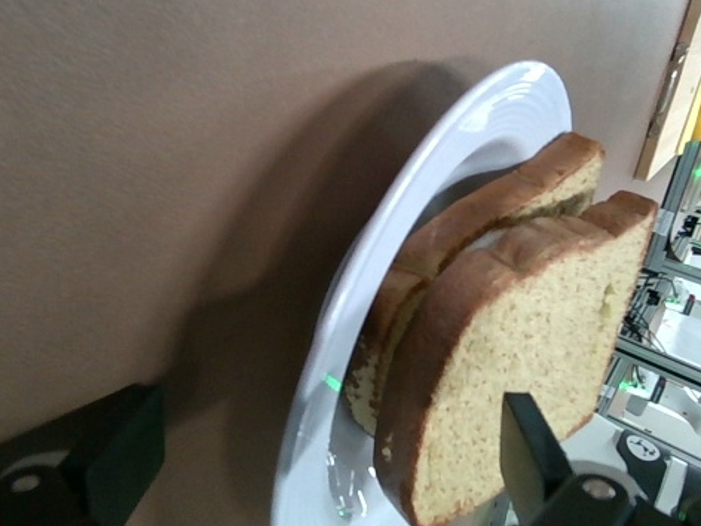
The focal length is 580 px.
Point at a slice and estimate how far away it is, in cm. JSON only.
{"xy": [520, 317], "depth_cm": 19.5}
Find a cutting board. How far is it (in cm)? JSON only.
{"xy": [669, 131], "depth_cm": 79.0}
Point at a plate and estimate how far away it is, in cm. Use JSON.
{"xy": [504, 121], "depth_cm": 20.2}
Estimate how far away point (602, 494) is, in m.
0.102
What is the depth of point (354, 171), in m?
0.193
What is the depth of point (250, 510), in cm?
20.8
